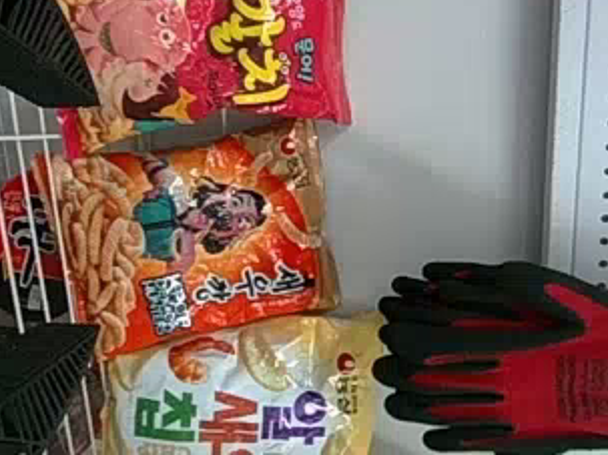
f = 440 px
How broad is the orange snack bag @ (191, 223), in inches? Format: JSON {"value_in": 7.8}
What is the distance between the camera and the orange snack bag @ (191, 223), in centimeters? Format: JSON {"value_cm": 33.1}
